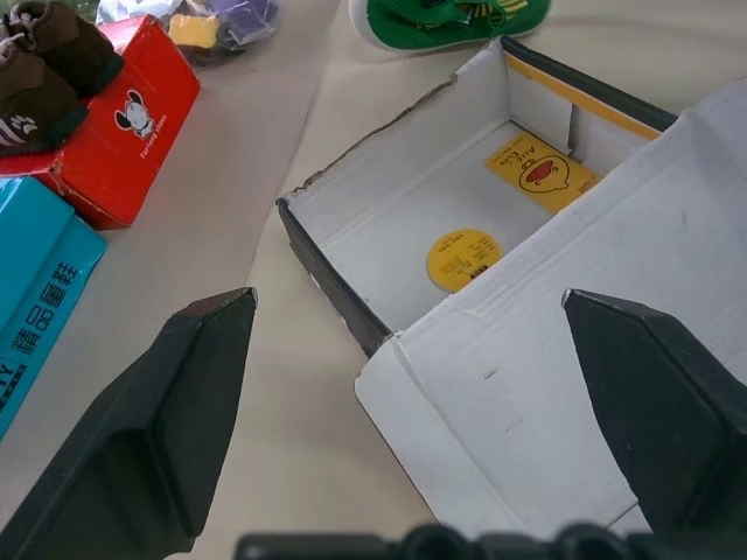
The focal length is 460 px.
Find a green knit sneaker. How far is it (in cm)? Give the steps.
Location: (400, 26)
Endpoints: (354, 26), (537, 26)
Size in the image = 537 − 354 = 183 px
True size ≈ 13.4 cm
Depth = focal length × true size ÷ size in the image = 460 × 13.4 ÷ 183 = 33.7 cm
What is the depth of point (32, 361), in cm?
32.4
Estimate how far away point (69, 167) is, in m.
0.333
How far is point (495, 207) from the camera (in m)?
0.258
